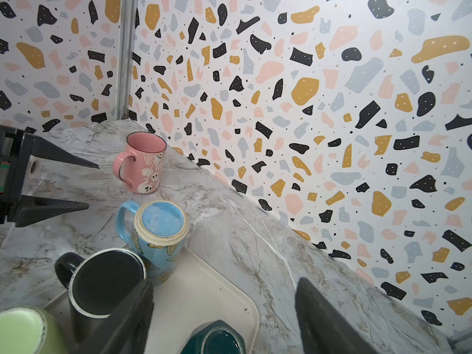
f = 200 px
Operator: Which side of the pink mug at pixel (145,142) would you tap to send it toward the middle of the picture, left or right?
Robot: Left
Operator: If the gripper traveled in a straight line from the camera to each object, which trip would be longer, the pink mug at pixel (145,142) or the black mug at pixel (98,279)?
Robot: The pink mug
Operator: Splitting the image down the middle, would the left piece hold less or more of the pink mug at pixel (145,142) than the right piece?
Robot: More
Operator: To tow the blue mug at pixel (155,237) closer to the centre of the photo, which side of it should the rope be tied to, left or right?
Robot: Right
